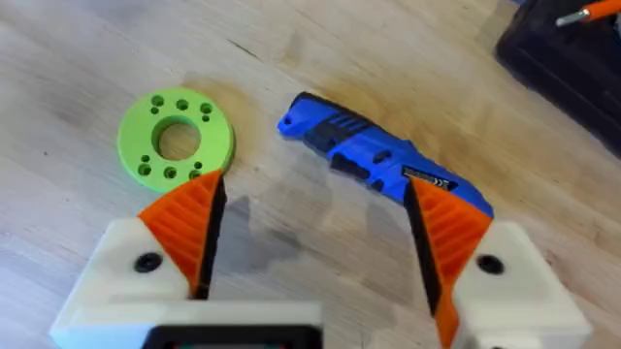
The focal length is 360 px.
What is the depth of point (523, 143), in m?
0.374
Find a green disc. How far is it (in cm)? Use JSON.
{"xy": [173, 106], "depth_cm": 29.2}
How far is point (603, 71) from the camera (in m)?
0.336
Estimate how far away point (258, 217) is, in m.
0.308
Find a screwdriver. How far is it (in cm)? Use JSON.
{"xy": [583, 15], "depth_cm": 30.1}
